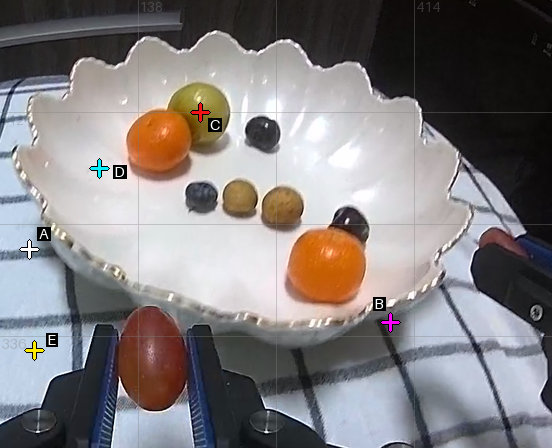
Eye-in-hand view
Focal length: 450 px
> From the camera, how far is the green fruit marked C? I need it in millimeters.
309
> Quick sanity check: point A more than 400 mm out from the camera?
nope
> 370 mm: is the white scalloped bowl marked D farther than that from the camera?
nope
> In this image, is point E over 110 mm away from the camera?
yep
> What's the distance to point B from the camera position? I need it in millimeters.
263
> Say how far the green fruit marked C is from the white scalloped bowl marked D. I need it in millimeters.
83
